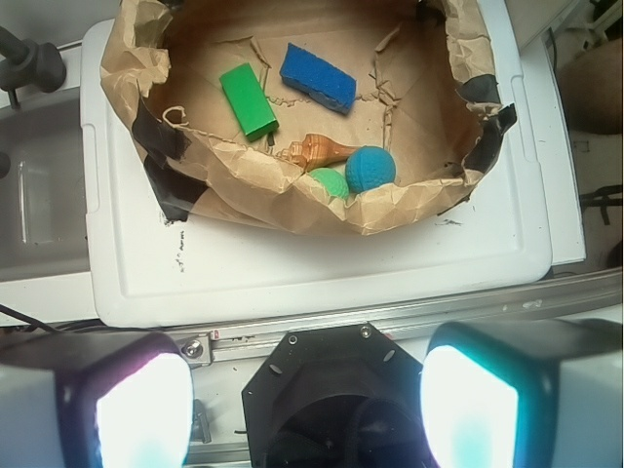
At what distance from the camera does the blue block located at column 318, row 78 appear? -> About 26.9 centimeters.
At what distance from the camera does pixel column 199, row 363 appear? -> About 27.5 centimeters.
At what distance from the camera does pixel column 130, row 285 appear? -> About 28.2 centimeters.
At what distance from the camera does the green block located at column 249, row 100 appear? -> About 26.5 centimeters.
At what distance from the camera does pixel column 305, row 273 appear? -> About 27.8 centimeters.
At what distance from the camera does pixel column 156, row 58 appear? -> About 19.1 centimeters.
